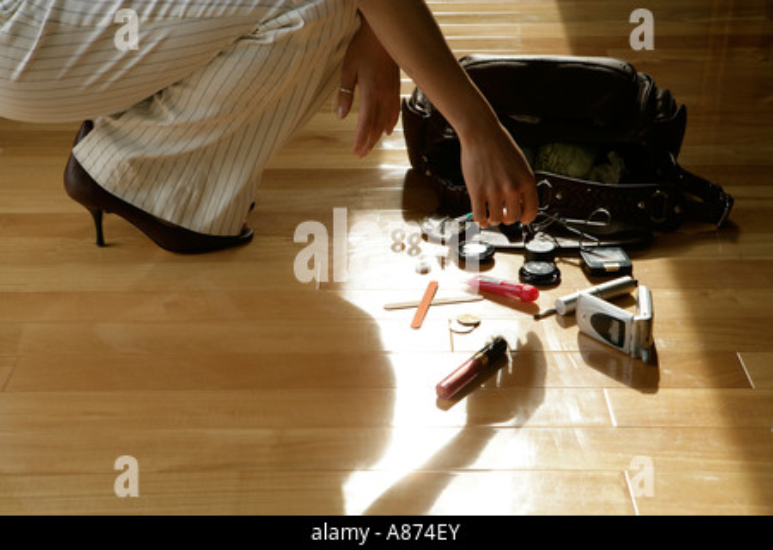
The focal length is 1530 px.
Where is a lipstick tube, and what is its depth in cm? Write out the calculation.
Pixel: (471, 368)
Edge pixels: (438, 396), (505, 341)
Apparent size = √((505 - 438)² + (396 - 341)²) = 87 px
Actual size ≈ 9.2 cm
Distance = focal length × actual size / apparent size = 1530 × 9.2 / 87 = 161.8 cm
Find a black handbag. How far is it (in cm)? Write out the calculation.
Pixel: (574, 128)
Edge pixels: (406, 100), (732, 200)
Apparent size = √((732 - 406)² + (200 - 100)²) = 341 px
Actual size ≈ 42.6 cm
Distance = focal length × actual size / apparent size = 1530 × 42.6 / 341 = 191.1 cm
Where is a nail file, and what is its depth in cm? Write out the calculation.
Pixel: (437, 301)
Edge pixels: (383, 306), (481, 296)
Apparent size = √((481 - 383)² + (306 - 296)²) = 99 px
Actual size ≈ 11.3 cm
Distance = focal length × actual size / apparent size = 1530 × 11.3 / 99 = 174.6 cm
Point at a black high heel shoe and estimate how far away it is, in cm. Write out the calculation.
Pixel: (138, 215)
Edge pixels: (64, 176), (246, 243)
Apparent size = √((246 - 64)² + (243 - 176)²) = 194 px
Actual size ≈ 23.2 cm
Distance = focal length × actual size / apparent size = 1530 × 23.2 / 194 = 183.0 cm
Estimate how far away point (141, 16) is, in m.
1.672
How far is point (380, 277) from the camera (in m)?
1.807
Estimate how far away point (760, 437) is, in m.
1.534
